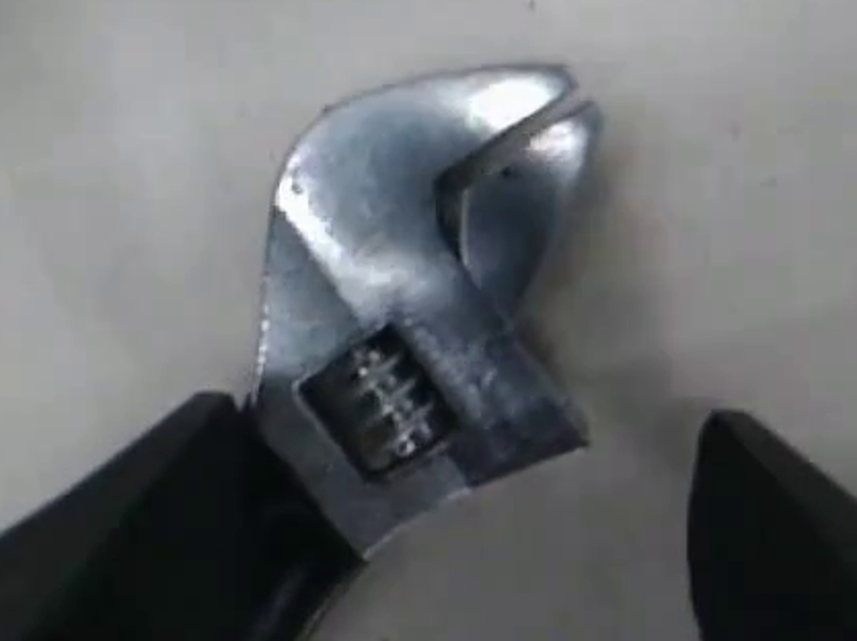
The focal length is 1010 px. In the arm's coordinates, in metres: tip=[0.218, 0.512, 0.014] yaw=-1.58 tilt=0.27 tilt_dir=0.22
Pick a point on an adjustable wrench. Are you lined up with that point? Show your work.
Adjustable wrench: at (410, 307)
Going straight down, the gripper lands at: (459, 508)
Gap right in the picture: about -0.006 m
Gap up in the picture: about 0.025 m
Picture right, in the arm's axes = (cos(yaw), sin(yaw)) = (cos(-1.58), sin(-1.58)) = (-0.009, -1.000)
Picture up, in the arm's axes = (-sin(yaw), cos(yaw)) = (1.000, -0.009)
Move = gap right * picture right + gap up * picture up = -0.006 * (-0.009, -1.000) + 0.025 * (1.000, -0.009) = (0.025, 0.006) m
Goal = tip + move = (0.218, 0.512) + (0.025, 0.006) = (0.243, 0.518) m
Length of the move = sqrt(0.025^2 + 0.006^2) = 0.026 m
Lined up (within 0.02 m)? 0.026 >= 0.02, so no
